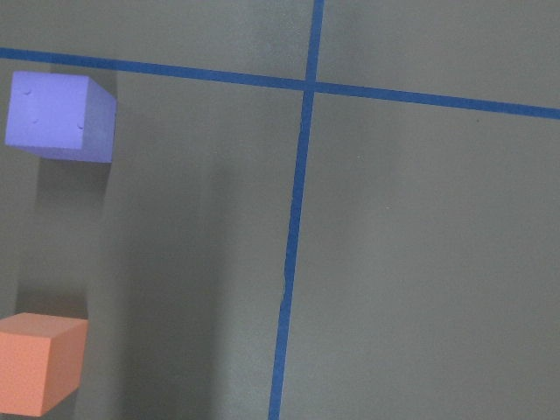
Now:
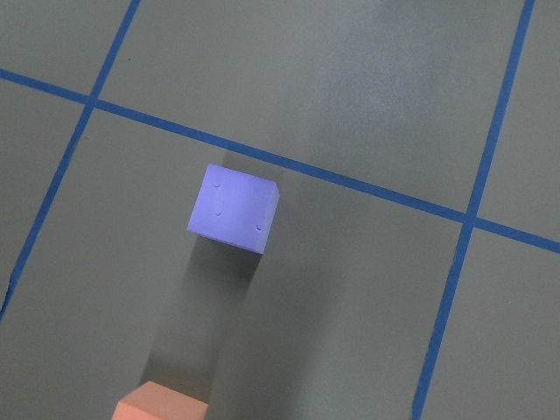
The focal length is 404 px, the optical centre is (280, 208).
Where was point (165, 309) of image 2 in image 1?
[24, 239]
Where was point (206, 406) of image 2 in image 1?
[86, 322]
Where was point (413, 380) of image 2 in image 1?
[281, 249]
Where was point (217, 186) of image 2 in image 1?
[28, 93]
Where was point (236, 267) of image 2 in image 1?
[88, 181]
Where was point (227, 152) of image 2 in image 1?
[51, 66]
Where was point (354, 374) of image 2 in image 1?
[225, 257]
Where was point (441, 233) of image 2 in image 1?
[285, 104]
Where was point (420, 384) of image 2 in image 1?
[289, 251]
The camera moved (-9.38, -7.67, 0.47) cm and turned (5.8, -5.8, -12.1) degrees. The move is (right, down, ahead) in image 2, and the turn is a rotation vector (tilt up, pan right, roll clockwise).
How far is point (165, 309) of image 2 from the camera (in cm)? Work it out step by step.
Same point in image 1: (24, 239)
Lens distortion: small
Corrected for the turn = (24, 239) rotated by (-5.8, 5.8, 12.1) degrees = (72, 230)
Disparity in x = 72 − 165 = -93 px
Pixels from centre = 72 − 280 = -208 px
Depth = (focal length × move right − pixels from centre × move ahead) ÷ disparity = (404 × (-9.38) − (-208) × 0.47) ÷ (-93) = (-3789.52 − (-97.76)) ÷ (-93) = -3691.76 ÷ (-93) = 39.7 cm
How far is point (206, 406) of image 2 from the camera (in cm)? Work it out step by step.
Same point in image 1: (86, 322)
Lens distortion: small
Corrected for the turn = (86, 322) rotated by (-5.8, 5.8, 12.1) degrees = (106, 322)
Disparity in x = 106 − 206 = -100 px
Pixels from centre = 106 − 280 = -174 px
Depth = (focal length × move right − pixels from centre × move ahead) ÷ disparity = (404 × (-9.38) − (-174) × 0.47) ÷ (-100) = (-3789.52 − (-81.78)) ÷ (-100) = -3707.74 ÷ (-100) = 37.1 cm
